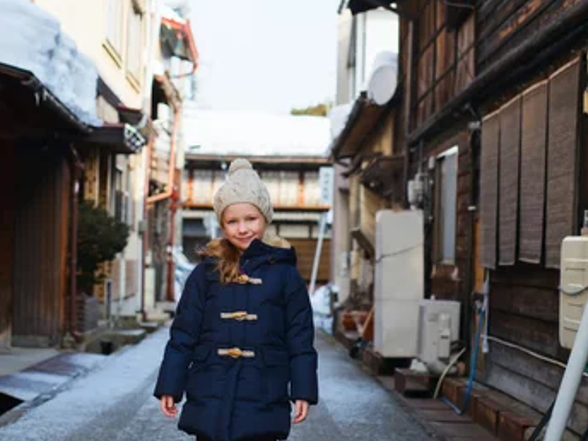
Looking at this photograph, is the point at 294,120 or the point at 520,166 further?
the point at 294,120

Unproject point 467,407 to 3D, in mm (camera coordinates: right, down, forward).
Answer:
(1571, 1695, 10214)

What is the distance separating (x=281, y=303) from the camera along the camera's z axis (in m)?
4.93

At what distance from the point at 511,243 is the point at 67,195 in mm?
7966

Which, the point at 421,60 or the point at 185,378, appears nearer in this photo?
the point at 185,378

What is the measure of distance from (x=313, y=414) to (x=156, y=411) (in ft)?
4.65

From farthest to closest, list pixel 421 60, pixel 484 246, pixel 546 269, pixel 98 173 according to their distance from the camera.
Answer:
pixel 98 173
pixel 421 60
pixel 484 246
pixel 546 269

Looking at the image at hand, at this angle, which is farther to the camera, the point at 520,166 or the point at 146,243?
the point at 146,243

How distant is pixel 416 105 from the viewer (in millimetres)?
16801

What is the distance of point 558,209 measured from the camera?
819cm

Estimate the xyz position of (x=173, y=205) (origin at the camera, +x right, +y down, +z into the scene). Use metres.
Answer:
(-3.45, -0.41, 32.59)

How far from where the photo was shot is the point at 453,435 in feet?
29.4

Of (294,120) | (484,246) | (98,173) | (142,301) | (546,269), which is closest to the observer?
(546,269)

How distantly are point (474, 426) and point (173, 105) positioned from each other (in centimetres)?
2097

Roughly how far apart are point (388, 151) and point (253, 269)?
16.0 m

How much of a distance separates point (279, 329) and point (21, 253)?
11.3m

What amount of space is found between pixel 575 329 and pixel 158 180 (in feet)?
80.3

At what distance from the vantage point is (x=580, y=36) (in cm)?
793

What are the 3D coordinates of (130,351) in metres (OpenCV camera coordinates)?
(-2.49, 2.00, 17.31)

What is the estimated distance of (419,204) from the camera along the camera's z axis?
1551 centimetres

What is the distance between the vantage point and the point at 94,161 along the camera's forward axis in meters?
19.8

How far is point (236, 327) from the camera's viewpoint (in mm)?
4835

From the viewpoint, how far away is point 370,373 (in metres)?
14.4
